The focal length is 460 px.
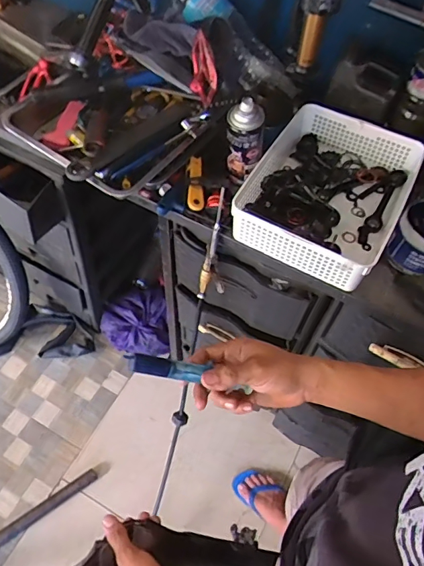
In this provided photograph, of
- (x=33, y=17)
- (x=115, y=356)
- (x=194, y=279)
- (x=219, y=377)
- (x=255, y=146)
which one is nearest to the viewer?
(x=219, y=377)

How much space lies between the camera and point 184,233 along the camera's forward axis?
0.899 meters

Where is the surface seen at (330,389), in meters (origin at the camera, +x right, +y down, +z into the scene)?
(0.136, 0.123, 0.531)

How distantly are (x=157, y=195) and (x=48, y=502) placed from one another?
40.17 inches

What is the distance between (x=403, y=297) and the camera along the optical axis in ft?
2.532

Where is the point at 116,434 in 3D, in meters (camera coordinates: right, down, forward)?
(-0.312, 0.492, 1.507)

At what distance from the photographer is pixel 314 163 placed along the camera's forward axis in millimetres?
848

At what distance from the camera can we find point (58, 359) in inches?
62.02

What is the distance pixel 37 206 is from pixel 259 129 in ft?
2.118

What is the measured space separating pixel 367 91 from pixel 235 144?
27.8 cm

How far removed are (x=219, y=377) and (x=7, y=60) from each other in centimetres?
99.6

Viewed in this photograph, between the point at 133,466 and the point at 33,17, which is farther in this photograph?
the point at 133,466

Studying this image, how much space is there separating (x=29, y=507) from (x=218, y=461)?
567mm

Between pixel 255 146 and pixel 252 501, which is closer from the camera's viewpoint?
pixel 255 146

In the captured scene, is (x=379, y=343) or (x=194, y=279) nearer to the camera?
(x=379, y=343)

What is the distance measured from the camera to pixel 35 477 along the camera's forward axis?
55.67 inches

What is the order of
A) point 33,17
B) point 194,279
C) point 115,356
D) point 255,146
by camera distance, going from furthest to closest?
point 115,356 → point 33,17 → point 194,279 → point 255,146

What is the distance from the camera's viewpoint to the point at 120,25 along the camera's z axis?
86.9cm

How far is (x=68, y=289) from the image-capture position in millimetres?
1500

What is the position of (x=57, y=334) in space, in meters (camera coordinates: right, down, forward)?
(-0.545, 0.182, 1.631)

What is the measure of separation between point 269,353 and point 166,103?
0.579 metres

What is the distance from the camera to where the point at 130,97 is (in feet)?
2.893

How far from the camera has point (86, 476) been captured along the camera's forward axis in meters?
1.395
